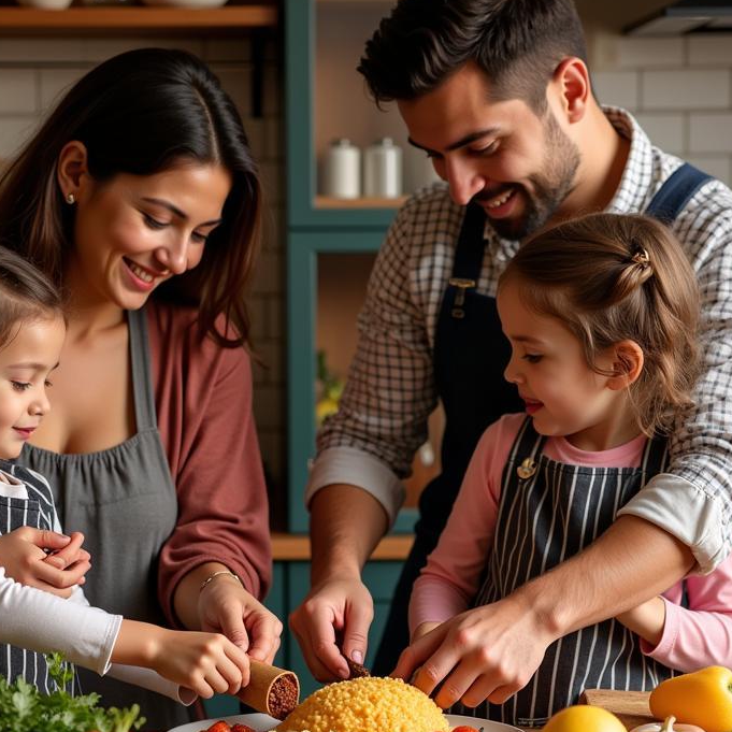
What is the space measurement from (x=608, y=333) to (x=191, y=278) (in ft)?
2.39

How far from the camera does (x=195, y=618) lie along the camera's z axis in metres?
2.17

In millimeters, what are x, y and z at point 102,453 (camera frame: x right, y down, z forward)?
(-411, 135, 2274)

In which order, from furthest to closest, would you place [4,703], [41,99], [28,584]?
1. [41,99]
2. [28,584]
3. [4,703]

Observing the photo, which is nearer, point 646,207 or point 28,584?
point 28,584

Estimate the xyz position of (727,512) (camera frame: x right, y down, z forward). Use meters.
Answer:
(0.47, 0.19, 1.94)

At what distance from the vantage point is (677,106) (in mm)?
4266

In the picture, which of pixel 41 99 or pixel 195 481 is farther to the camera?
pixel 41 99

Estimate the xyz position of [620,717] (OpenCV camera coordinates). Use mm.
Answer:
(303, 418, 1749)

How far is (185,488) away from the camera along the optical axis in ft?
7.80

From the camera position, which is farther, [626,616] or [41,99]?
[41,99]

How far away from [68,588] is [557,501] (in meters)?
0.71

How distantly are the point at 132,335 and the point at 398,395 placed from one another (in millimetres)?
455

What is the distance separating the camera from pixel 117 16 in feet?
12.5

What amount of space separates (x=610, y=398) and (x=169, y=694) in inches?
29.7

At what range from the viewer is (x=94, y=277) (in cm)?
226

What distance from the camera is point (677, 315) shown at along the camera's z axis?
2048 millimetres

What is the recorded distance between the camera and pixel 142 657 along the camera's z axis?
5.69 feet

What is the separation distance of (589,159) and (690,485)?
0.60 meters

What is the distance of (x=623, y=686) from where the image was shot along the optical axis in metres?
2.02

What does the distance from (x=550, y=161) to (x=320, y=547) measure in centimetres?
70

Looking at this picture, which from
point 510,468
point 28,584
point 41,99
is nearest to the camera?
point 28,584

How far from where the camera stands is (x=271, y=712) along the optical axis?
5.78ft
